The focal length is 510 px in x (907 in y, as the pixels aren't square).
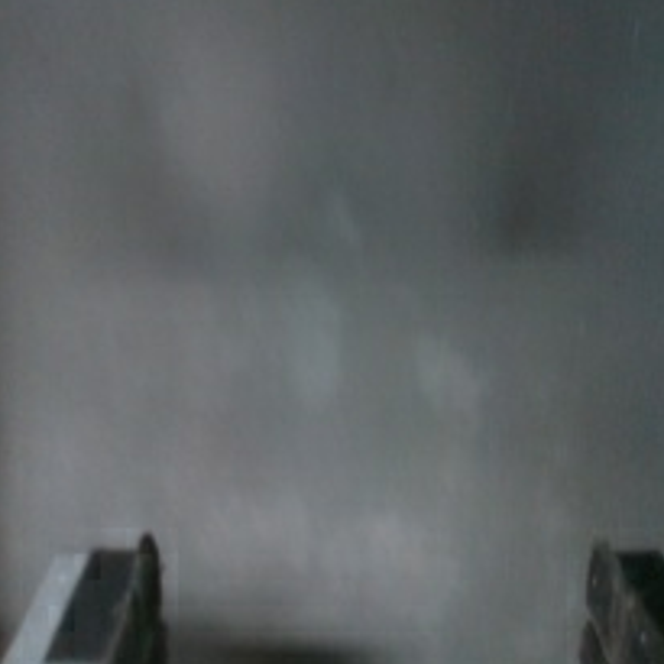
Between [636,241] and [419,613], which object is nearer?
[636,241]

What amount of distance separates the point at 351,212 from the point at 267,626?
0.06 metres

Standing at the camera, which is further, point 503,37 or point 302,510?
point 302,510

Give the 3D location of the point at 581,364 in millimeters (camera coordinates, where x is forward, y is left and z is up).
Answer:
(110, -54, -4)

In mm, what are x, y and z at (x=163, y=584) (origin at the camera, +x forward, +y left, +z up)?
(122, 40, -33)

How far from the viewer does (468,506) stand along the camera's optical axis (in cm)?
11.8

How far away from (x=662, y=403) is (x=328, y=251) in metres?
0.08

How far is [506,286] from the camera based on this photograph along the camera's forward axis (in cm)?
10.6

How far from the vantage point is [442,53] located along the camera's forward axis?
0.10 m

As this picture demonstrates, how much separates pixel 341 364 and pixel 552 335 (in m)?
0.04

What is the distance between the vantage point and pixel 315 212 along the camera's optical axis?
0.334 feet

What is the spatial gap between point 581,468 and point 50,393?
0.384 feet

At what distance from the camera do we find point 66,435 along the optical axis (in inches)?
4.42

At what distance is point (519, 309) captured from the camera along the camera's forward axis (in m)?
0.11

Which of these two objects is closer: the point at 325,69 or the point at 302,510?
the point at 325,69

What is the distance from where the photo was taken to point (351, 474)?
0.380 ft

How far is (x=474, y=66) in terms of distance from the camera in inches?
3.77

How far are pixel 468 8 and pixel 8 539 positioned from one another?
118mm

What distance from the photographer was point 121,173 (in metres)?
0.10

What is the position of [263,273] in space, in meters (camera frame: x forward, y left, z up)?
(0.105, 0.014, 0.007)

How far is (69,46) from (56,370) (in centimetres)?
3.8
